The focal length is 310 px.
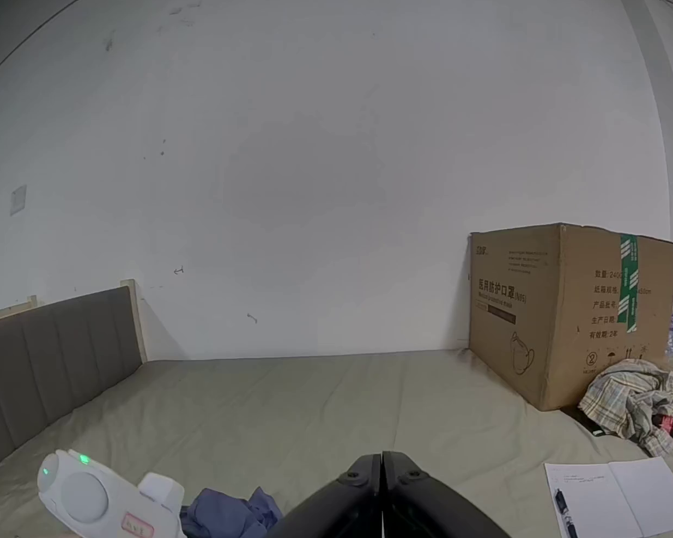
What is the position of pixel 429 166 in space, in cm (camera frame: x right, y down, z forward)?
(36.6, -43.0, 120.3)

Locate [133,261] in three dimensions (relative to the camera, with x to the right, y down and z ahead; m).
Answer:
(-0.973, -0.075, 1.305)

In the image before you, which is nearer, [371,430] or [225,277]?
[371,430]

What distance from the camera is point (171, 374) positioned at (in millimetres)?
1087

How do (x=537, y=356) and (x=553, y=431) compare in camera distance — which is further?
(x=537, y=356)

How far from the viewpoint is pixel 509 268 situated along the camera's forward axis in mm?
880

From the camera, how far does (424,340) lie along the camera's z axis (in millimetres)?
1246

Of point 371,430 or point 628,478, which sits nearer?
point 628,478

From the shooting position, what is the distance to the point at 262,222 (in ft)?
4.142

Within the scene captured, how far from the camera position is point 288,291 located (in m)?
1.268

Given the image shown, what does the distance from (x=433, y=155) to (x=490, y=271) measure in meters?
0.537

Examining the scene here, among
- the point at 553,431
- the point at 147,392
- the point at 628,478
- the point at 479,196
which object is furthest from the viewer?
the point at 479,196

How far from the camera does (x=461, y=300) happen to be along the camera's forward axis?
1233mm

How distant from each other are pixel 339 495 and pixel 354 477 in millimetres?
11

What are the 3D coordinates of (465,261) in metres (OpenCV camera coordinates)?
(0.535, -0.044, 1.222)

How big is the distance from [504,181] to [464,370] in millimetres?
818

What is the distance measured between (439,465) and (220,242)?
1.157 metres

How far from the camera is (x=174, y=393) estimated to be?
91.0 centimetres

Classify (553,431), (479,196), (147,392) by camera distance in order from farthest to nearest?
1. (479,196)
2. (147,392)
3. (553,431)

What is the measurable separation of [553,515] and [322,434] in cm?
51.9

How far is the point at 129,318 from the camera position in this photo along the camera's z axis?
48.12 inches

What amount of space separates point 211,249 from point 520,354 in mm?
1238

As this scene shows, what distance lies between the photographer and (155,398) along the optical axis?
863 mm
